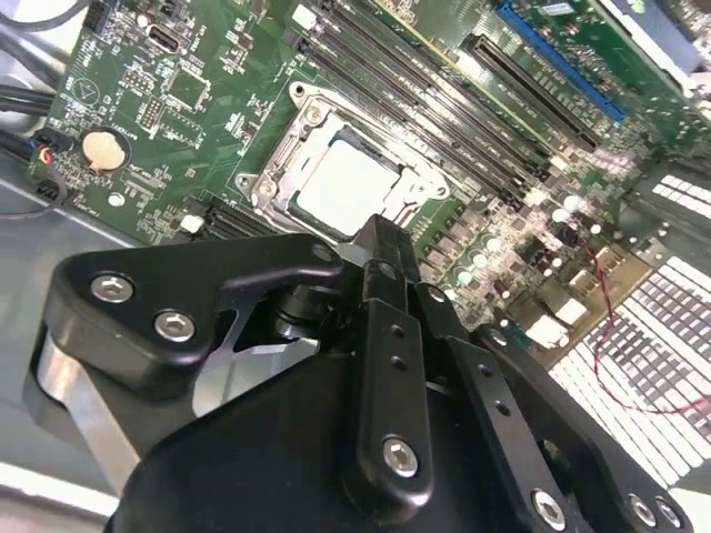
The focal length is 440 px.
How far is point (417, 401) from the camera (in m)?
0.075
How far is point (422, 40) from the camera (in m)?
0.215
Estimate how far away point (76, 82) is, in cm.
21.2
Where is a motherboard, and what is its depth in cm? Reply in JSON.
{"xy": [497, 127], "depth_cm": 23.6}
